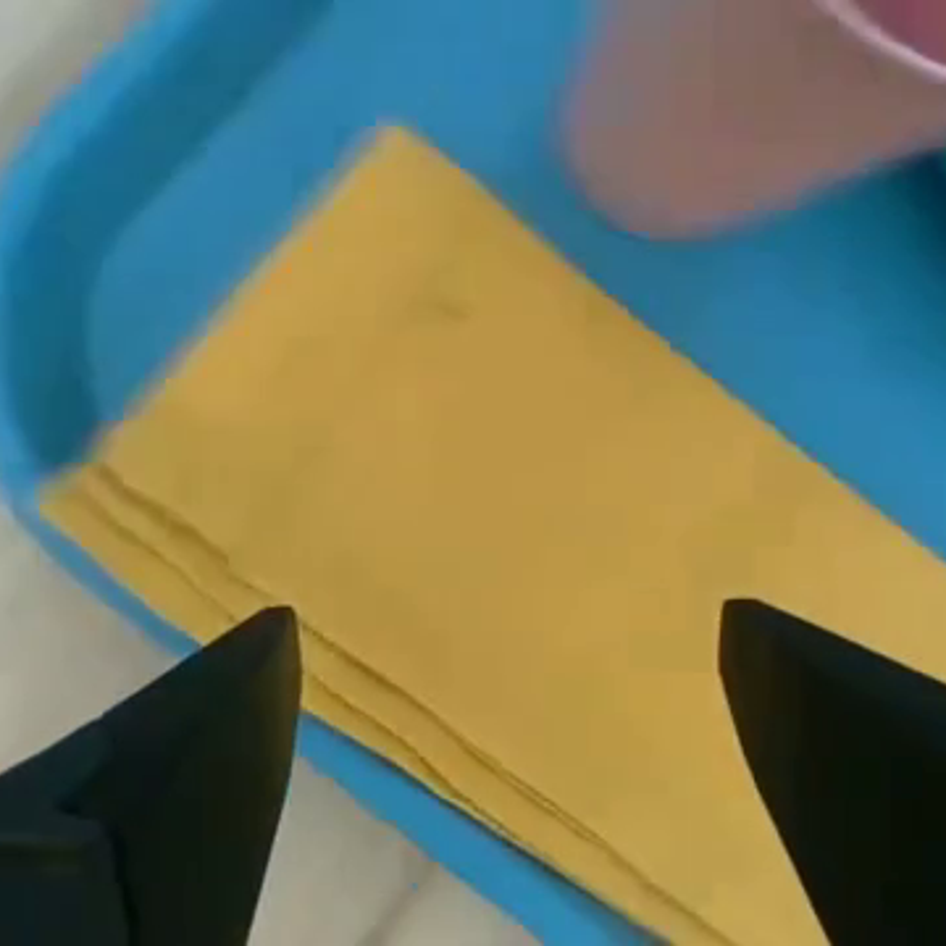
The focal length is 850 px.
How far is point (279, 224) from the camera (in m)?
0.20
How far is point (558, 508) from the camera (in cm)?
20.4
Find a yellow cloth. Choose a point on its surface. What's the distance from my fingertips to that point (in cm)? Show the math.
Where the fingertips would meet: at (503, 630), depth ≈ 11.0 cm
Yellow cloth: at (432, 458), depth ≈ 19.8 cm
Forward = object depth - fingertip depth = 19.8 - 11.0 = 8.8 cm
Right of the fingertips ≈ -0.8 cm
Down from the fingertips ≈ -2.4 cm
Total distance = sqrt(forward^2 + right^2 + down^2) = sqrt(8.8^2 + (-0.8)^2 + (-2.4)^2) = 9.2 cm
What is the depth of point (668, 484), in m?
0.21
